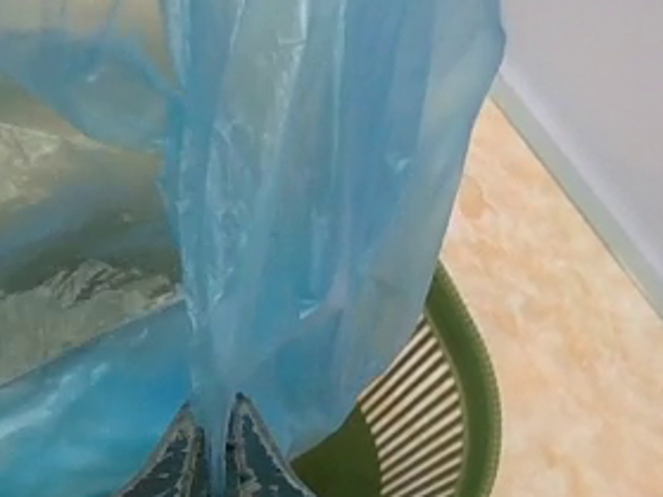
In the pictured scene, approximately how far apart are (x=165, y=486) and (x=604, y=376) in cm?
65.9

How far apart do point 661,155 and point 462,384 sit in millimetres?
457

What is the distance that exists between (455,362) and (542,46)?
509mm

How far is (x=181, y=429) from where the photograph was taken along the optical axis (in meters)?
0.12

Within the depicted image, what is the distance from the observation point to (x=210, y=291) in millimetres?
141

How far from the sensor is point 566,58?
2.585ft

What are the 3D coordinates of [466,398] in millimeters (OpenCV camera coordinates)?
(50, 57, 355)

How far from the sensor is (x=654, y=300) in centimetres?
76.5

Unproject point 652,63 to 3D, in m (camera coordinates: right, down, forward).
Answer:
(0.237, -0.137, 0.722)

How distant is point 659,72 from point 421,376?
43.6cm

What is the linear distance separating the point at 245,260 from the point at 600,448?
1.952 ft

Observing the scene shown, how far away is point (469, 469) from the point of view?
1.112ft

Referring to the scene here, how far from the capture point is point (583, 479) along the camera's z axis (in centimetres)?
67.1

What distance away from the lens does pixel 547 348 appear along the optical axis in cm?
71.6

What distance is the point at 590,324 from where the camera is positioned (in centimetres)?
73.6

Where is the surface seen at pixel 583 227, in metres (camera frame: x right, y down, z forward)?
(0.203, -0.016, 0.781)

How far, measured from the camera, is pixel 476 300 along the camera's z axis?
0.72 m
